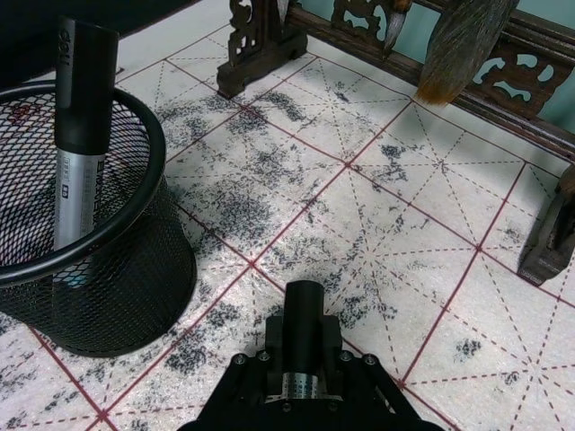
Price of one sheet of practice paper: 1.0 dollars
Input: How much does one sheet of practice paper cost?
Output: One sheet of practice paper costs 1.0 dollars.
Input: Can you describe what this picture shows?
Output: A gripper holds a dark cylinder over a white sheet with a red grid and dark smudges, next to a black mesh cup with a marker in it and a carved wooden rack with hanging brushes.
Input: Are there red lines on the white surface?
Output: Yes, red lines form a grid across the white surface.
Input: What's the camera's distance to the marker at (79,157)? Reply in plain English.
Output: Approximately 132 mm.
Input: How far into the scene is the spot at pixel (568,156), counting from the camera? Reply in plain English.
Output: Approximately 195 mm.
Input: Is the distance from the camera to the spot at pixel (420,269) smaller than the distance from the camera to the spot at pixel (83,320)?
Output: No.
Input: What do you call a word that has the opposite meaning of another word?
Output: It is called an antonym.
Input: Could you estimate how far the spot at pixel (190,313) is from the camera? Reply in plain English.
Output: About 187 mm from the camera.
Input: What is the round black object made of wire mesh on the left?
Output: It is a mesh pen cup.
